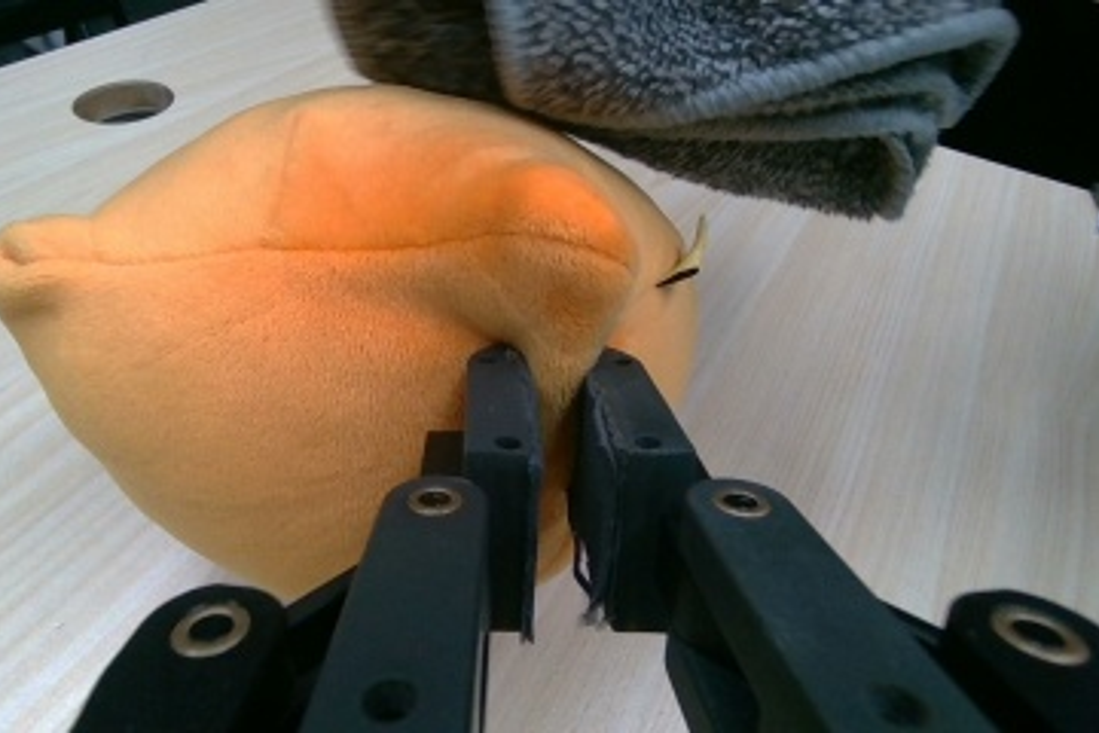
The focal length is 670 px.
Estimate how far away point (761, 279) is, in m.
0.277
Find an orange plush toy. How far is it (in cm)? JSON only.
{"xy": [380, 230], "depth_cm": 10.1}
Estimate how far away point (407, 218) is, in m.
0.100
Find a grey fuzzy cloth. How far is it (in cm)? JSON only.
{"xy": [786, 99], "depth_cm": 13.2}
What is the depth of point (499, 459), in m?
0.076
